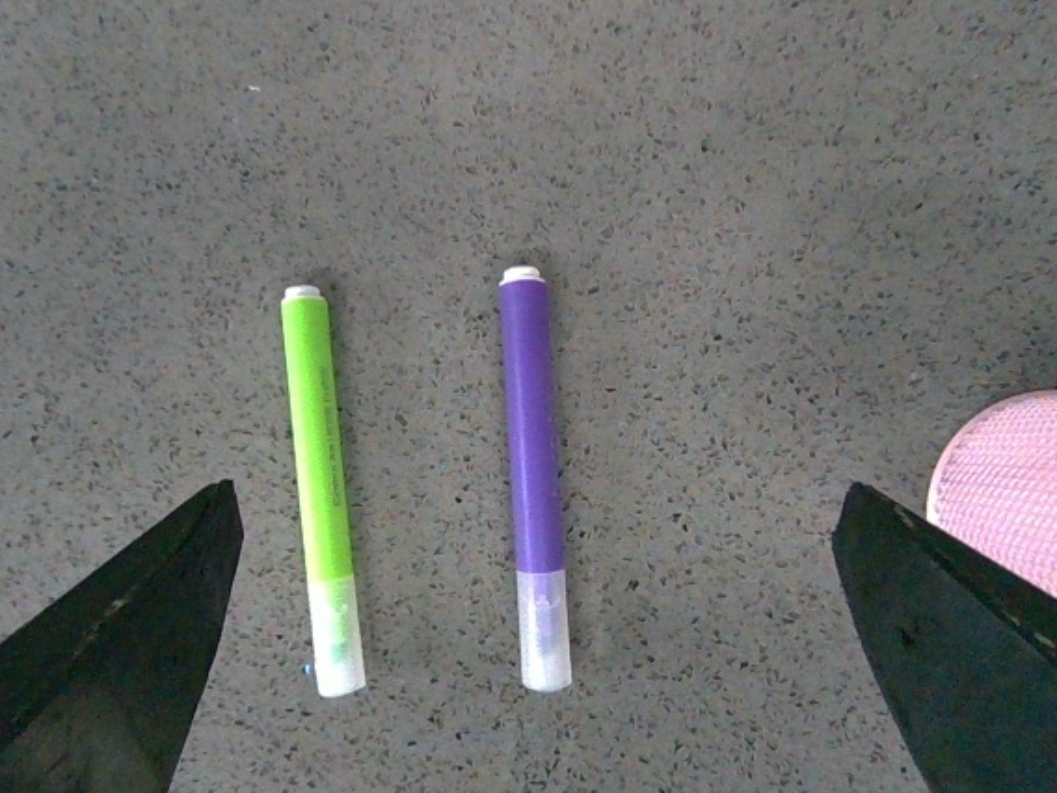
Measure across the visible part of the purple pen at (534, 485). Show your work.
True span ≈ 13.2 cm
Opposite edges: (522, 266), (547, 692)
Span in the image = √((547 − 522)² + (692 − 266)²) = 427 px
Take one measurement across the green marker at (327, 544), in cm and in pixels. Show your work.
True span ≈ 13.1 cm
Opposite edges: (303, 288), (342, 695)
Span in the image = √((342 − 303)² + (695 − 288)²) = 409 px
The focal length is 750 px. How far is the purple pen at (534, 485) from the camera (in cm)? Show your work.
Depth = focal length × true span / span in the image = 750 × 13.2 / 427 = 23.2 cm
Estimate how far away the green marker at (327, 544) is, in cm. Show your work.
Depth = focal length × true span / span in the image = 750 × 13.1 / 409 = 24.0 cm
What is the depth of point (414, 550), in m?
0.244
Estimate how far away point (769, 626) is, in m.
0.228
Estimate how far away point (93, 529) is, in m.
0.257
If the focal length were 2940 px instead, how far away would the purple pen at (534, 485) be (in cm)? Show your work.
Depth = focal length × true span / span in the image = 2940 × 13.2 / 427 = 90.9 cm
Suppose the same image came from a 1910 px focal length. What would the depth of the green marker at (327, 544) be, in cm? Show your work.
Depth = focal length × true span / span in the image = 1910 × 13.1 / 409 = 61.2 cm
